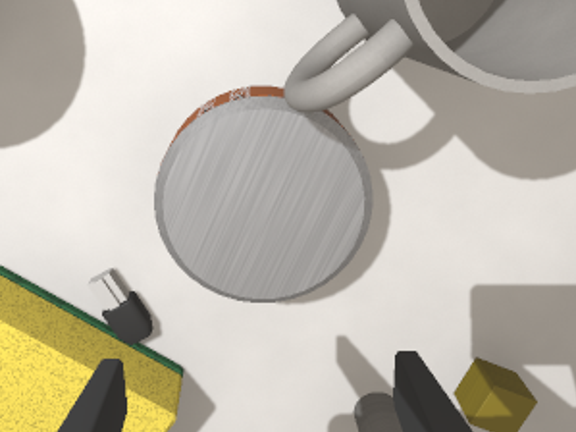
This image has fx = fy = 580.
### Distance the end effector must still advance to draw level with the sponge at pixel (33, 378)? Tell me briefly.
Around 10.9 centimetres to go.

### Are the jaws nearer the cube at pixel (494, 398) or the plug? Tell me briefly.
Pretty sure it's the plug.

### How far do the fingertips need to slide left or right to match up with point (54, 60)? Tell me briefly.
My estimate is 8.2 centimetres to the left.

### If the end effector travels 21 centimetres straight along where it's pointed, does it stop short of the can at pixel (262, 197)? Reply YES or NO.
NO

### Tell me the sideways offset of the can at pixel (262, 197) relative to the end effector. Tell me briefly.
Probably 0.3 centimetres to the right.

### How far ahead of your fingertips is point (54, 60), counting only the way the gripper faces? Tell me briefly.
14.5 centimetres more.

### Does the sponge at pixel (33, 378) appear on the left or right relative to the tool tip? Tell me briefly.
Left, judging by the image.

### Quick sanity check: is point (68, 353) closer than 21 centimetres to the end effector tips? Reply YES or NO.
YES

